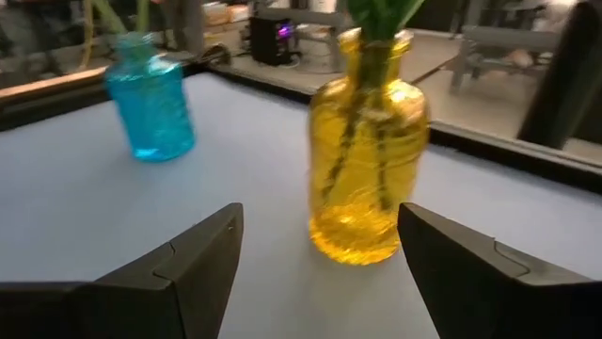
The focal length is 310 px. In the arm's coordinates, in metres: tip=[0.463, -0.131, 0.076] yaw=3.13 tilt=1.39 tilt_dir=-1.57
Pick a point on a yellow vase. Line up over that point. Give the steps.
Yellow vase: pixel (369, 121)
Going straight down, the gripper lands: below the image
Error right in the image ≈ 0.022 m
Error up in the image ≈ 0.047 m
Image right, in the arm's axes = (cos(yaw), sin(yaw)) = (cos(3.13), sin(3.13)) = (-1.000, 0.012)
Image up, in the arm's axes = (-sin(yaw), cos(yaw)) = (-0.012, -1.000)
Move = error right × image right + error up × image up = 0.022 × (-1.000, 0.012) + 0.047 × (-0.012, -1.000) = (-0.023, -0.047) m
Goal = tip + move = (0.463, -0.131) + (-0.023, -0.047) = (0.440, -0.178) m
Distance to move = √((-0.023)² + (-0.047)²) = 0.052 m
Lined up before the move (within 0.02 m)? 0.052 ≥ 0.02, so no
